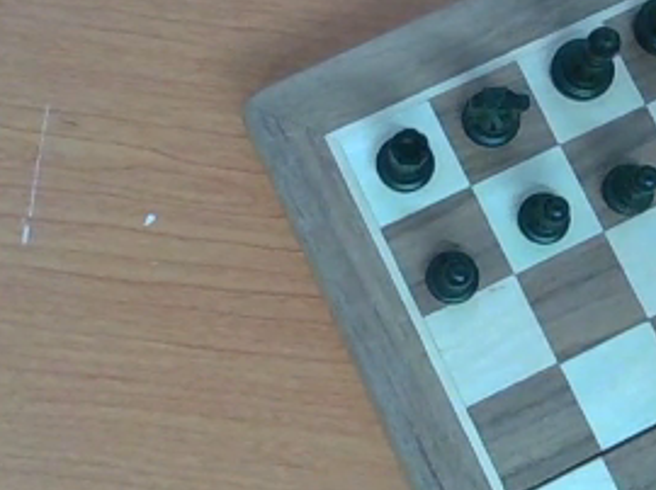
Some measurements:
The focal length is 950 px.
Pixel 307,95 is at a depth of 29.2 cm.
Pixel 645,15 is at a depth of 28.6 cm.
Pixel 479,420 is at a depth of 28.0 cm.
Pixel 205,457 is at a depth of 30.5 cm.
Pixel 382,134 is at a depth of 29.0 cm.
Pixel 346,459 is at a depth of 30.4 cm.
